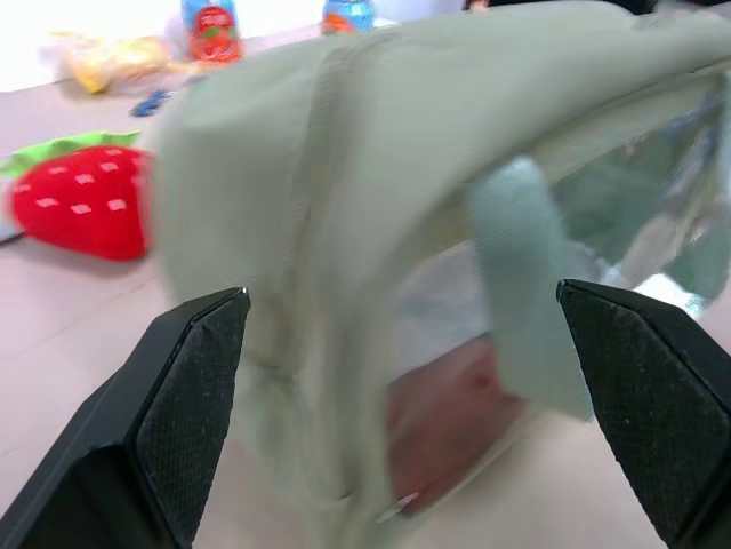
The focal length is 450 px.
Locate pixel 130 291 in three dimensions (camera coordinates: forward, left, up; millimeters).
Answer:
(258, 137, -10)

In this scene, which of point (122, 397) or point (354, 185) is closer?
point (122, 397)

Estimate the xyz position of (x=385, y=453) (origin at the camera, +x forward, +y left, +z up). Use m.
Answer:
(0.123, -0.005, -0.049)

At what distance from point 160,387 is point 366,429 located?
65mm

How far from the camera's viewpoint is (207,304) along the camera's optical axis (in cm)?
8.8

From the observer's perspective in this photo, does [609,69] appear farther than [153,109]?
No

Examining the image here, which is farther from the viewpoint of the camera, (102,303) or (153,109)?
(153,109)

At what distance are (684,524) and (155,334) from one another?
0.284ft

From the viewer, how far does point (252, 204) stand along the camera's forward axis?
0.11 meters

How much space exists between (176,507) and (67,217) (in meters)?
0.25

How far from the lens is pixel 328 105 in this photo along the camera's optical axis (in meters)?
0.10

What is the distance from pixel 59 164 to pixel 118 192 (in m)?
0.04

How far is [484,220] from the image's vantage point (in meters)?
0.10

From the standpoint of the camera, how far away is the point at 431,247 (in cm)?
9.8

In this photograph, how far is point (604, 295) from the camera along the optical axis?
87 millimetres

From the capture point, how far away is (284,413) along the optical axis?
13.8 cm

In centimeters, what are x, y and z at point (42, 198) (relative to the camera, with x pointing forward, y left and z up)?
(25.5, 18.7, 4.4)

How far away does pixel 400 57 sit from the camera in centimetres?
10.4

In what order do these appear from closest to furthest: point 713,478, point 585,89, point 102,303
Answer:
point 713,478
point 585,89
point 102,303

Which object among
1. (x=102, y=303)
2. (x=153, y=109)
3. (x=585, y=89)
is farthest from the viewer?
(x=153, y=109)

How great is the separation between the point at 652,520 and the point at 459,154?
73mm

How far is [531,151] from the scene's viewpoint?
3.95 inches

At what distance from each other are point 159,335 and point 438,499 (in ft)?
0.38
